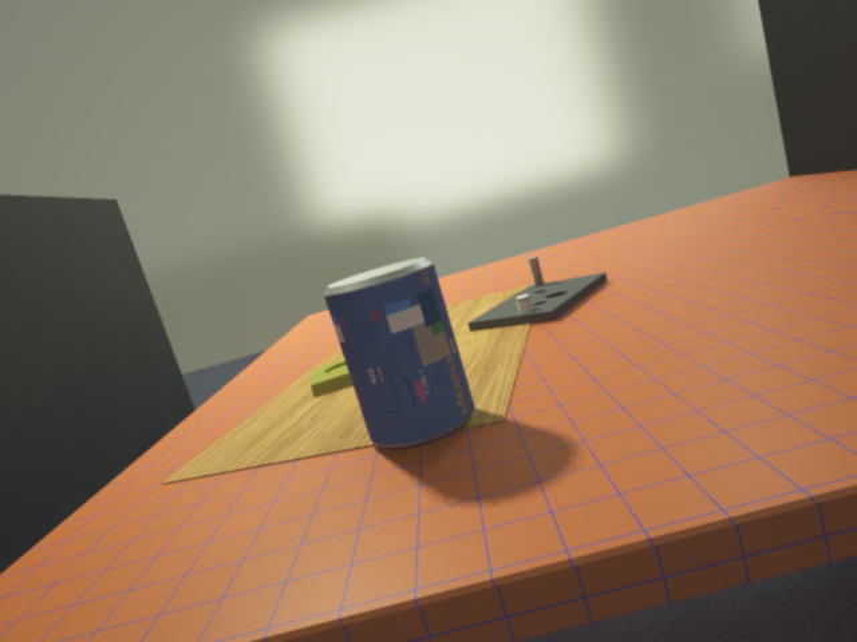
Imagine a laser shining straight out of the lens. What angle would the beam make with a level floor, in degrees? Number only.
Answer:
10
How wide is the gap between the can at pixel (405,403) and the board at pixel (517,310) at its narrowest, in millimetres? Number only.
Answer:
206
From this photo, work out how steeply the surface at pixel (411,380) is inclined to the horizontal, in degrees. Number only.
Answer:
90
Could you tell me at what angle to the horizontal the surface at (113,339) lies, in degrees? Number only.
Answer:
90
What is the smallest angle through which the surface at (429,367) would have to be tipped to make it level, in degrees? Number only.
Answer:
90
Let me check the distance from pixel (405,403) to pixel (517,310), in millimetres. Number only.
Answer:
307
